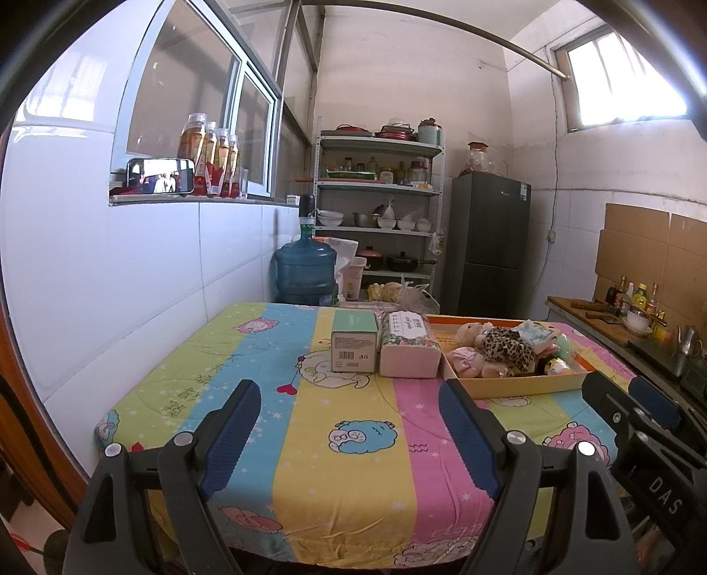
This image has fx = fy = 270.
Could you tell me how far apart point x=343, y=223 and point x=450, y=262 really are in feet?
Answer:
Just about 3.1 feet.
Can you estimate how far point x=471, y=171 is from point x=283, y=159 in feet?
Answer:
Looks like 4.5 feet.
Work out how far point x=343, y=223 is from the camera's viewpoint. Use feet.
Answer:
Roughly 7.1 feet.
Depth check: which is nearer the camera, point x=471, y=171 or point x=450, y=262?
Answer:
That would be point x=471, y=171.
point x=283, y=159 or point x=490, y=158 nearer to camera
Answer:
Point x=283, y=159 is in front.
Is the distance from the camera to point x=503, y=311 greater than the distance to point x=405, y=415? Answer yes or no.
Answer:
yes
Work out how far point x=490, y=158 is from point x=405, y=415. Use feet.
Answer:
Roughly 8.8 feet.
